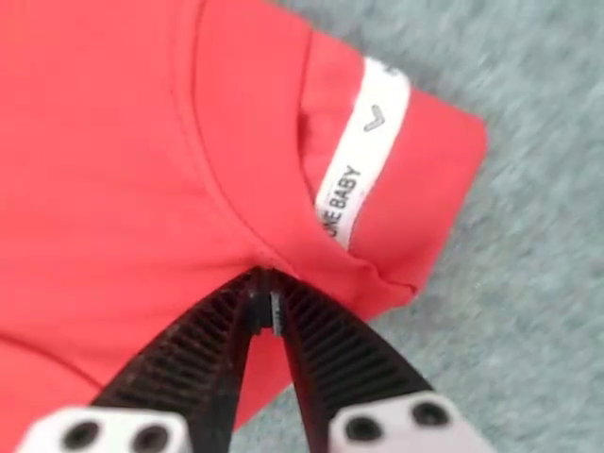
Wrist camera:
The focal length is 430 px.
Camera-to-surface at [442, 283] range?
5 inches.
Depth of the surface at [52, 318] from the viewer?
5 inches.
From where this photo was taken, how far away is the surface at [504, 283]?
5 inches.
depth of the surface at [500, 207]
4 inches.
